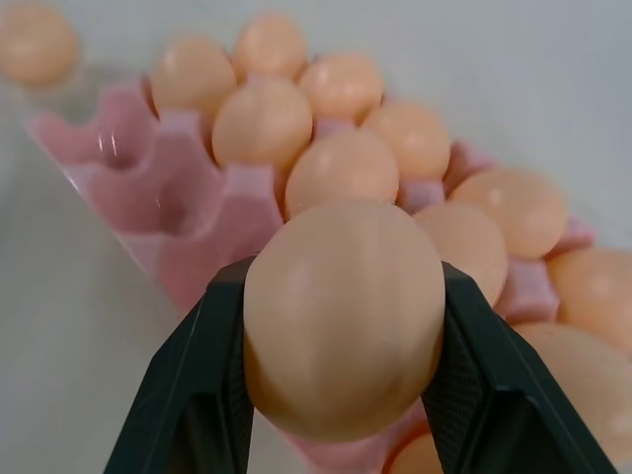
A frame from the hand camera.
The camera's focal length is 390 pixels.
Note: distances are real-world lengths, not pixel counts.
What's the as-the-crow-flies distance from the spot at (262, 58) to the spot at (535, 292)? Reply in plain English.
That's roughly 0.153 m.
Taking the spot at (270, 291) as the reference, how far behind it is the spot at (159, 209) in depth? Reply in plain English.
Depth difference is 0.085 m.
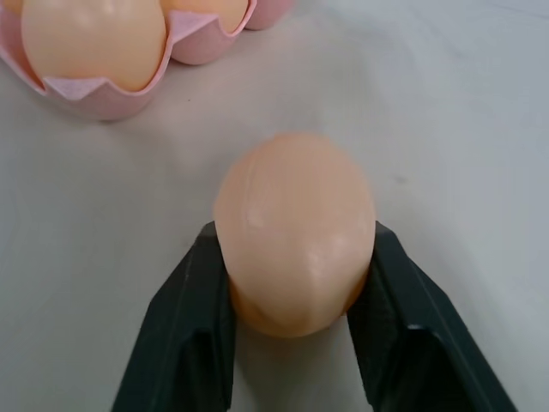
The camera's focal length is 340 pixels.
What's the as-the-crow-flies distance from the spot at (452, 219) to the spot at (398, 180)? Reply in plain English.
That's roughly 0.022 m.
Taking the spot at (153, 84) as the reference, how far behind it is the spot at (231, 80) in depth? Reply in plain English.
Depth difference is 0.034 m.
